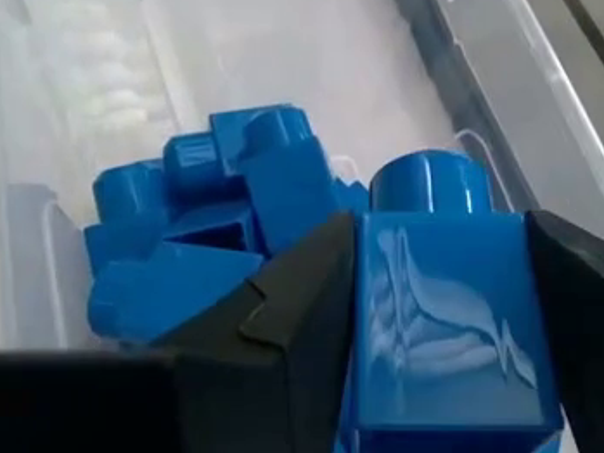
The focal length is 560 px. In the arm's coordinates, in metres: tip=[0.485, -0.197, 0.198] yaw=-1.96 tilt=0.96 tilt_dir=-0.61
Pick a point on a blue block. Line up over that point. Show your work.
Blue block: pixel (445, 312)
Spot straight below the gripper: (434, 243)
Gap right in the image ~ -0.004 m
Gap up in the image ~ -0.017 m
Image right, in the arm's axes = (cos(yaw), sin(yaw)) = (cos(-1.96), sin(-1.96)) = (-0.379, -0.925)
Image up, in the arm's axes = (-sin(yaw), cos(yaw)) = (0.925, -0.379)
Move = gap right * image right + gap up * image up = -0.004 * (-0.379, -0.925) + (-0.017) * (0.925, -0.379) = (-0.014, 0.010) m
Goal = tip + move = (0.485, -0.197) + (-0.014, 0.010) = (0.471, -0.187) m
Length of the move = sqrt((-0.014)**2 + 0.010**2) = 0.017 m
Lined up before moving (within 0.02 m)? 0.017 < 0.02, so yes
